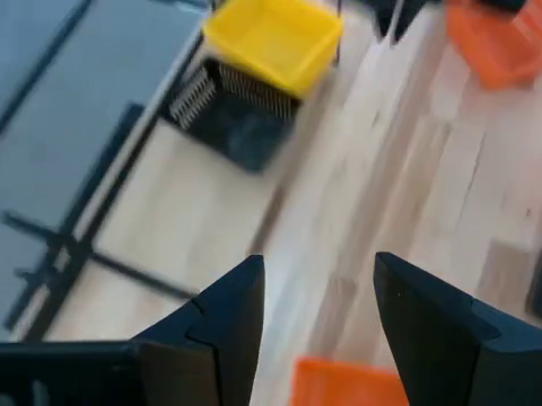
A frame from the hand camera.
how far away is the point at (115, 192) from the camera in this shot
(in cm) 52.5
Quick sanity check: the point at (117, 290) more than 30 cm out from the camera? Yes
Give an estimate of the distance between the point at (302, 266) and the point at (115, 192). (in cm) 28.2
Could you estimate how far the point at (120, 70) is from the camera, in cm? 178.5
